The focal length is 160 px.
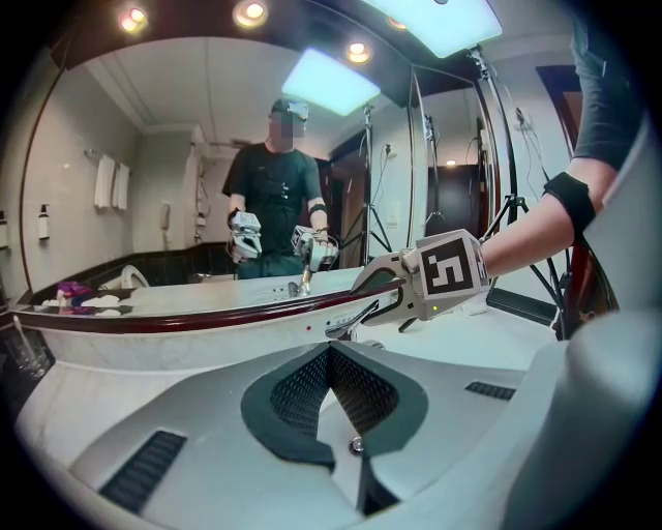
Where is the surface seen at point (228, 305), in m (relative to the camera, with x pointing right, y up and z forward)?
(-0.382, -0.165, 0.523)

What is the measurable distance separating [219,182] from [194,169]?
0.422 metres

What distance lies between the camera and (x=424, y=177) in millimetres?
769

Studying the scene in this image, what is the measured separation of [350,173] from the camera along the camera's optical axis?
1651 mm

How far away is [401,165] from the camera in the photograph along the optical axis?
2.904 ft

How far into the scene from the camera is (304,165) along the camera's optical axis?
79.8 centimetres

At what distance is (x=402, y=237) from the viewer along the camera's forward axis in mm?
939

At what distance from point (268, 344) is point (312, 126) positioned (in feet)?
6.636

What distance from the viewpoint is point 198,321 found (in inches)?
8.86

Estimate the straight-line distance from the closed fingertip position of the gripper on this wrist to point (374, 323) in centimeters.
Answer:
14.4

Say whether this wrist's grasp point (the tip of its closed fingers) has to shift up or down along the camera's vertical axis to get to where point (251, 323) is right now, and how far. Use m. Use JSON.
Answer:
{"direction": "down", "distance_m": 0.066}

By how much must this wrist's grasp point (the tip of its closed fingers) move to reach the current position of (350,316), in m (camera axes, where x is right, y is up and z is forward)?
(0.052, -0.094, 0.300)

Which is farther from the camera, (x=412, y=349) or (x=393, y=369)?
(x=412, y=349)

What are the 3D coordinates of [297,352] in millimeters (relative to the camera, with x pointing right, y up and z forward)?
(-20, -59, 93)

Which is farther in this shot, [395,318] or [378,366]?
[395,318]

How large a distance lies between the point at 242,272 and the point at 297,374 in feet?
2.838

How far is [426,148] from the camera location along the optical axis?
71.3cm

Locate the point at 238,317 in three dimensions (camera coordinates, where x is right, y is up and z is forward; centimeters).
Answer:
(-17.1, -10.4, 26.3)

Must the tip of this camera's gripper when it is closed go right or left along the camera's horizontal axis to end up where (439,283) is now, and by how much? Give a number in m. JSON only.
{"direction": "right", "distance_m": 0.110}

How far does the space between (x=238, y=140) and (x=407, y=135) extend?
1851mm

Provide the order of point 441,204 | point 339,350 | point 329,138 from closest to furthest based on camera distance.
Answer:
point 339,350, point 441,204, point 329,138

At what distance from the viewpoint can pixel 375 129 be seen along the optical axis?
40.12 inches

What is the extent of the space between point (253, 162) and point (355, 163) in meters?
1.266

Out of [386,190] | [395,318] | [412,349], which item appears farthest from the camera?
[386,190]

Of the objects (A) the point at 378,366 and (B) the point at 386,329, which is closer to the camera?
(A) the point at 378,366

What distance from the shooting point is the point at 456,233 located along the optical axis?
132 mm

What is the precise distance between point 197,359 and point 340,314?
1.134 feet
